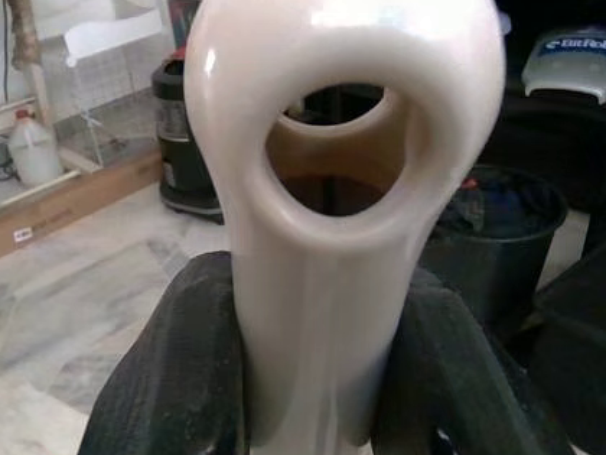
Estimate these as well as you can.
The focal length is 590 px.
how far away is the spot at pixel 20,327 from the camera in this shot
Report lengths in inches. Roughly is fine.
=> 52
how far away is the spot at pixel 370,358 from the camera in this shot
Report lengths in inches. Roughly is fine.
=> 3
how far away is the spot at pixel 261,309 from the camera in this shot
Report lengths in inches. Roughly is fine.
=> 3
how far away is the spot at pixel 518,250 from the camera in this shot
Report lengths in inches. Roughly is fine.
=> 40
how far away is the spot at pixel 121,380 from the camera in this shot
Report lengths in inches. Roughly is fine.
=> 3
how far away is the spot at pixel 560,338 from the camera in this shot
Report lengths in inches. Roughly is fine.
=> 36
